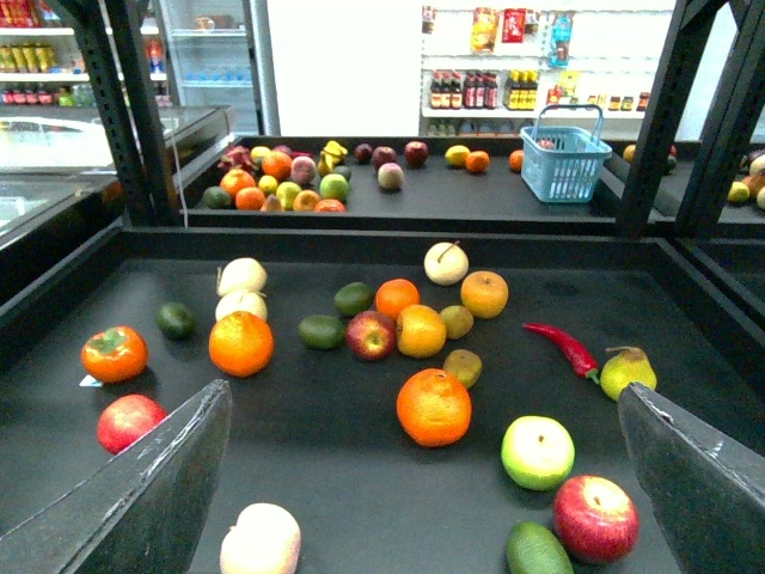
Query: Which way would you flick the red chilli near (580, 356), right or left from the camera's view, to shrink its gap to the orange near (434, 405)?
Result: Left.
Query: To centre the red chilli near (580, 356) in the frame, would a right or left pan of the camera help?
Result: Right.
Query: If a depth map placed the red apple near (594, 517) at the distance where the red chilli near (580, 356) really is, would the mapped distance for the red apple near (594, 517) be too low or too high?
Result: Too high.
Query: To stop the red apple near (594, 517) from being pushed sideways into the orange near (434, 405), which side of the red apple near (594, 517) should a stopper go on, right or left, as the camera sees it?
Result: Left.
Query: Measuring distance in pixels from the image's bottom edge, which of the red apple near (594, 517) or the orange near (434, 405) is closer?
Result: The red apple.
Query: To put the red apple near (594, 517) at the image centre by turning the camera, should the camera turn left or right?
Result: Right.
